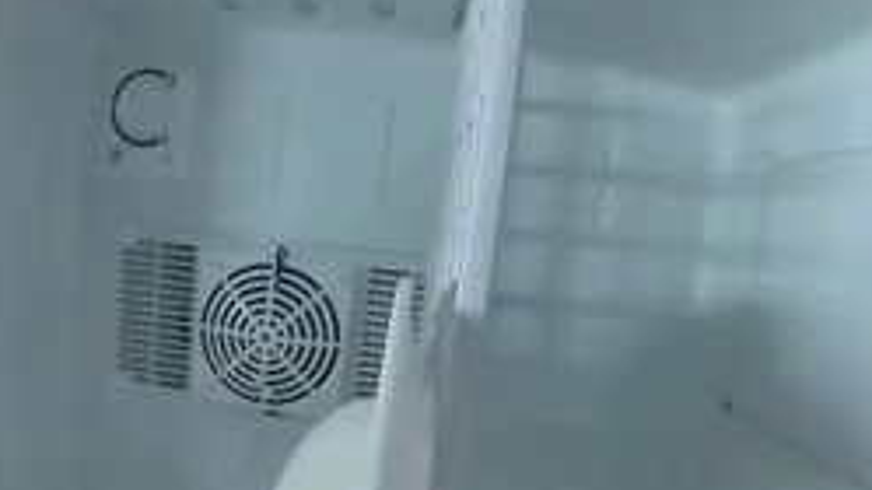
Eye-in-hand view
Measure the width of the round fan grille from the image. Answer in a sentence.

Width-wise, the round fan grille comes in at 0.078 m.

